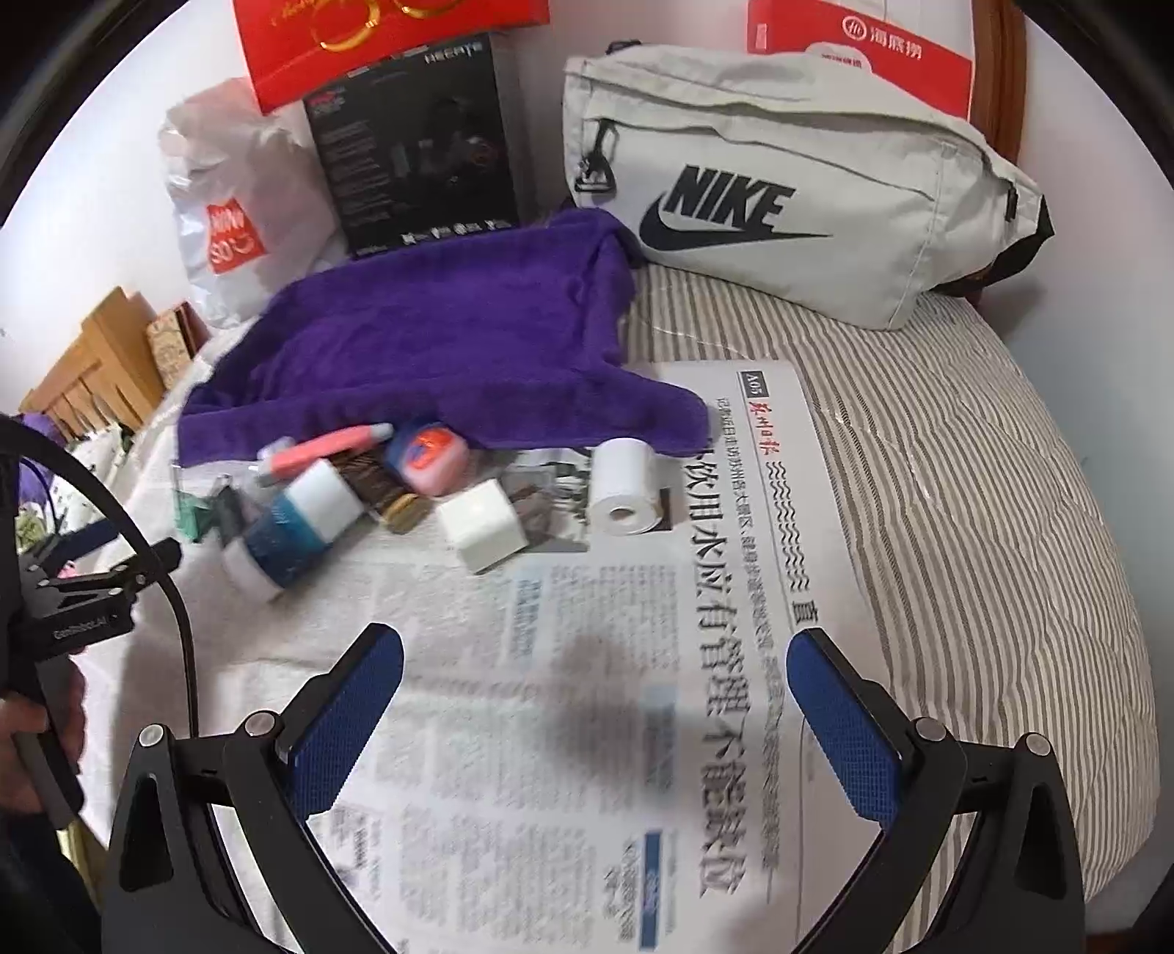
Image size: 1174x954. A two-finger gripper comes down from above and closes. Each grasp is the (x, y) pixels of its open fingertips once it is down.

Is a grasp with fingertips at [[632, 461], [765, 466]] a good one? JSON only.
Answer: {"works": false, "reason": "finger_hits_object"}

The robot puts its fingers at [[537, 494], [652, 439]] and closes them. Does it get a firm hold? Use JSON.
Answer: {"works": false, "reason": "slips"}

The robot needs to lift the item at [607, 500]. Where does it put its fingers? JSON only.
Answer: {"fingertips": [[568, 493], [680, 494]]}

